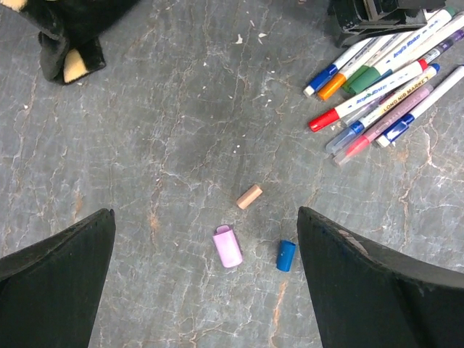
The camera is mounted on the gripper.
<question>Guess how far the pink pen at (405, 106) is from the lens. (in metres)</question>
<answer>0.316</answer>
<question>The blue cap at (288, 246) within 0.29 metres of the fingers' ends?</question>
<answer>Yes</answer>
<question>What is the current distance between the fingertips and the pink cap at (225, 242) in metres?</question>
<answer>0.205</answer>
